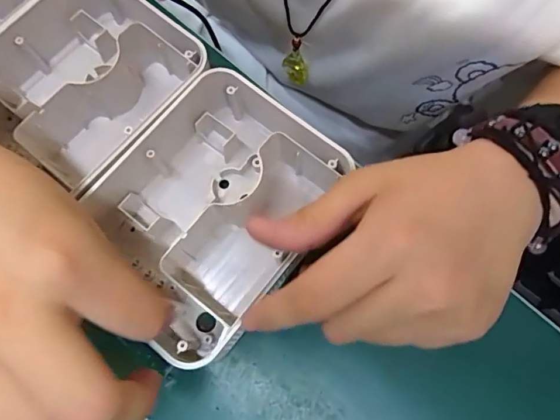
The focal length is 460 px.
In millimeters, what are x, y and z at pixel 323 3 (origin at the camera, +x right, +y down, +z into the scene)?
(23, -107, 239)

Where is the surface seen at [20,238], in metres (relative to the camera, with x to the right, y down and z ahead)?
(-0.081, 0.009, 0.150)

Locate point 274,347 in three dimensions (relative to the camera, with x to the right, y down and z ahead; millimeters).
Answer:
(-3, 73, 246)

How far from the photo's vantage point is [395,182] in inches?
7.33

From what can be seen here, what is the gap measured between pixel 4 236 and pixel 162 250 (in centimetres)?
10.8

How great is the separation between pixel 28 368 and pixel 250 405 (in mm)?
124

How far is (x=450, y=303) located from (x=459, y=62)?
157 mm

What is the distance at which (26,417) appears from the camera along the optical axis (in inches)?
5.51

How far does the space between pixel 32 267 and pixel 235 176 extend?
0.133 metres

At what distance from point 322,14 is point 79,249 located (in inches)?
6.82

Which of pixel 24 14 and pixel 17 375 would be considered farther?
pixel 24 14

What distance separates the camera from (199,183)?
0.264 m

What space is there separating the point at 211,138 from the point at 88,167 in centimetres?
7.4

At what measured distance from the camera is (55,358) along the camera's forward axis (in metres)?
0.146

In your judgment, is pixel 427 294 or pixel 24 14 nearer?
pixel 427 294

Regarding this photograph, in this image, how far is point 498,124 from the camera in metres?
0.208

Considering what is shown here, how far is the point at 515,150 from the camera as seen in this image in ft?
0.640

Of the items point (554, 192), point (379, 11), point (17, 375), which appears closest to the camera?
point (17, 375)

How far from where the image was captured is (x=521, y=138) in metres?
0.197

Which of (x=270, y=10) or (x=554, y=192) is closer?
(x=554, y=192)

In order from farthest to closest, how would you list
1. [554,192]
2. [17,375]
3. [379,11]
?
[379,11], [554,192], [17,375]

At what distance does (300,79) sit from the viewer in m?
0.310

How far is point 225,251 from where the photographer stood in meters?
0.255
